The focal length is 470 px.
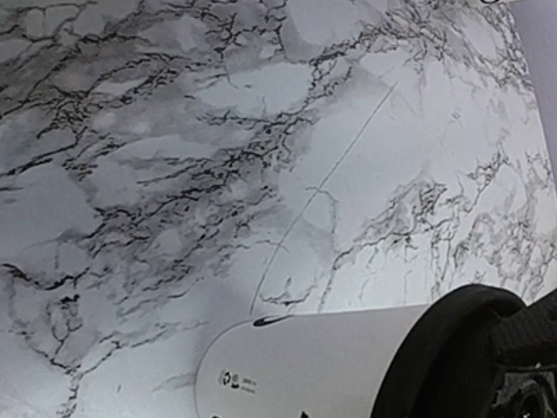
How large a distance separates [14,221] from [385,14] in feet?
0.806

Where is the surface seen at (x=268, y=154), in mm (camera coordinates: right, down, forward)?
(-4, -24, 208)

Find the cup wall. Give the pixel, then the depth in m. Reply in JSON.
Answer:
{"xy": [313, 388], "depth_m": 0.111}

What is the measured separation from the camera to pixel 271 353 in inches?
5.37

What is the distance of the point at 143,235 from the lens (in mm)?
166

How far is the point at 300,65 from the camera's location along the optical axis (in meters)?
0.225

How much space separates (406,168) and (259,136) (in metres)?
0.110

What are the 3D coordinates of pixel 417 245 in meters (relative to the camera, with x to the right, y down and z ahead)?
(0.084, 0.022, 0.275)

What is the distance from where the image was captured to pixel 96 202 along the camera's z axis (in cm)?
15.6

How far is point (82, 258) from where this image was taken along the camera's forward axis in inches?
5.93

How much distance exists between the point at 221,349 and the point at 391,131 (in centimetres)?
16.6

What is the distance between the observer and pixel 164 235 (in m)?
0.172

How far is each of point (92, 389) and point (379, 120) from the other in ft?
0.668

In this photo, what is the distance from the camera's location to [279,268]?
0.673 feet

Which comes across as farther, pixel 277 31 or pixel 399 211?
pixel 399 211

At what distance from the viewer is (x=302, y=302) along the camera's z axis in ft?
0.695

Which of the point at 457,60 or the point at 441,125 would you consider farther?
the point at 457,60

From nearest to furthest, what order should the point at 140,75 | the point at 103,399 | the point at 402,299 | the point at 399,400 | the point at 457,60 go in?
the point at 399,400, the point at 103,399, the point at 140,75, the point at 402,299, the point at 457,60
